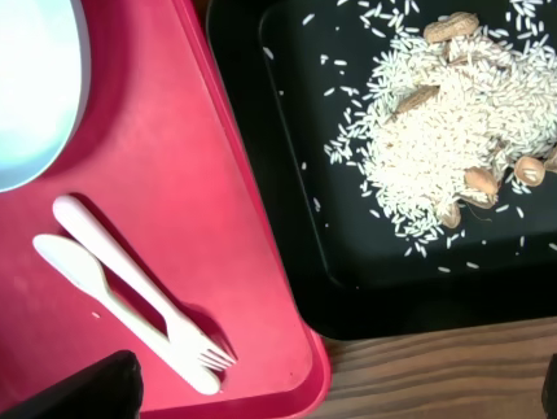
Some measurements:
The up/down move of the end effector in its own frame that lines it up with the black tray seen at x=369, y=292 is 7.8 cm down.
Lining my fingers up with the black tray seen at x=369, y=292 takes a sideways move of 1.6 cm to the right.
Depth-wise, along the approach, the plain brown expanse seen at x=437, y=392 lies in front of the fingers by 13.8 cm.
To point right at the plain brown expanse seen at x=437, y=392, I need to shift 6.4 cm to the right and 15.4 cm down.
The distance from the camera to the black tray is 25.9 cm.
